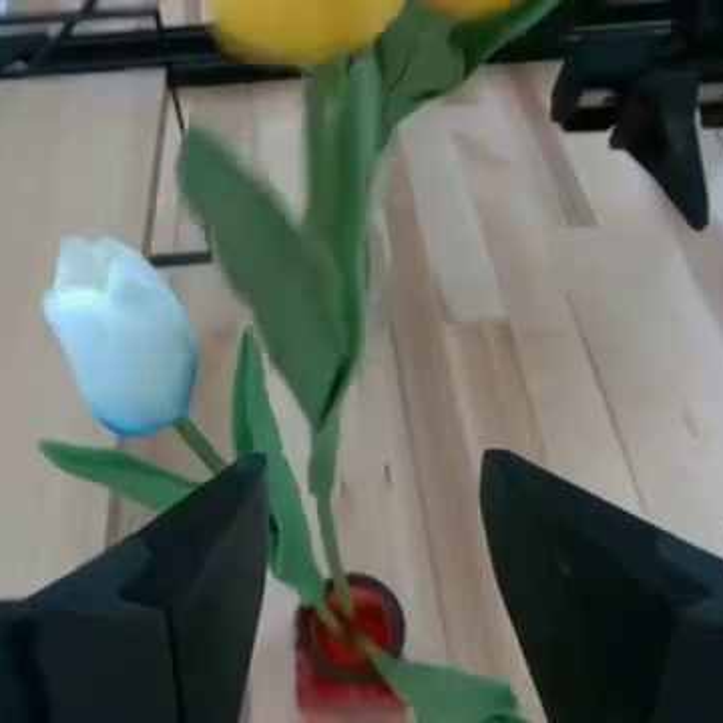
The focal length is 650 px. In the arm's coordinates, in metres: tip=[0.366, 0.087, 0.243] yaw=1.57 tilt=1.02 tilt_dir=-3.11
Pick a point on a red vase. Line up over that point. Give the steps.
Red vase: at (342, 689)
Going straight down, the gripper lands at: (377, 648)
Error right in the picture: about -0.014 m
Error up in the picture: about 0.015 m, after correcting for the viewing angle (in raw pixels, the point is below the landing spot)
Picture right, in the arm's axes = (cos(yaw), sin(yaw)) = (cos(1.57), sin(1.57)) = (0.001, 1.000)
Picture up, in the arm's axes = (-sin(yaw), cos(yaw)) = (-1.000, 0.001)
Move = error right * picture right + error up * picture up = -0.014 * (0.001, 1.000) + 0.015 * (-1.000, 0.001) = (-0.015, -0.014) m
New position = tip + move = (0.366, 0.087) + (-0.015, -0.014) = (0.351, 0.073) m
Distance to move = sqrt((-0.015)^2 + (-0.014)^2) = 0.021 m
Lined up already (within 0.02 m)? 0.021 >= 0.02, so no
